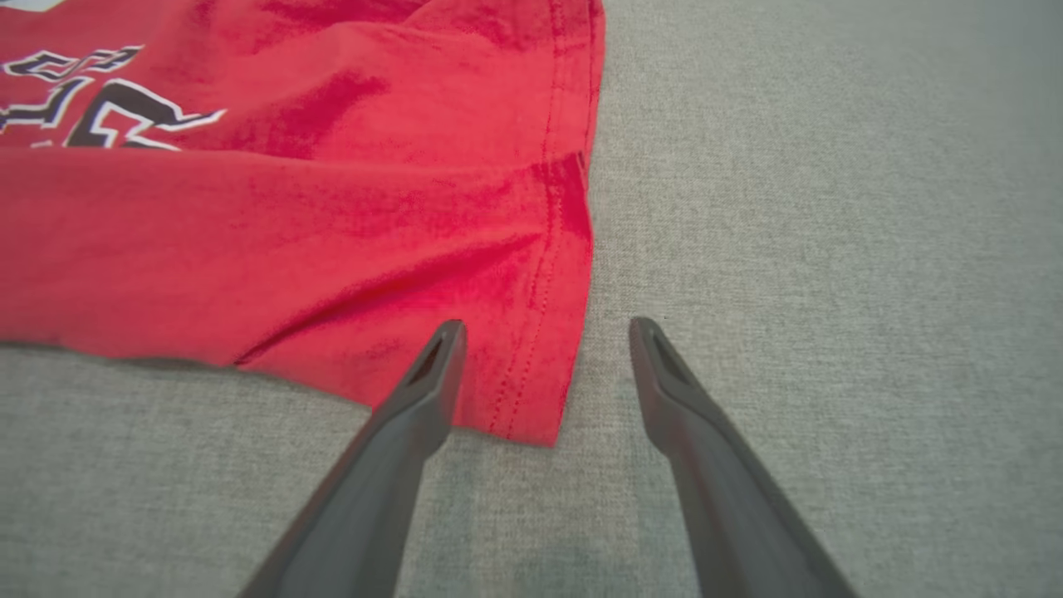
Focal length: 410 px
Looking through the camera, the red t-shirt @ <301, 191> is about 13 centimetres away.
